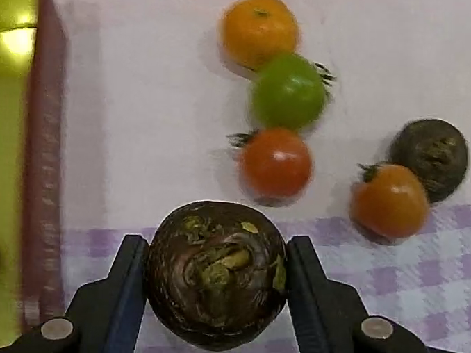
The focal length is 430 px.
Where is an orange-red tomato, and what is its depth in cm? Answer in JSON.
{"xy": [391, 201], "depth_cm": 16.9}
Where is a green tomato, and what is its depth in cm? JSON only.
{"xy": [288, 101], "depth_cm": 18.7}
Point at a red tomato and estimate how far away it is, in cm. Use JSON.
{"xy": [276, 163], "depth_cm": 17.8}
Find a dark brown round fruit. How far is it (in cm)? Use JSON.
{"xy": [217, 274], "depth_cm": 9.9}
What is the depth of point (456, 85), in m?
0.23
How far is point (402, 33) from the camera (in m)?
0.24
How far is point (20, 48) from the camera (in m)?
0.23
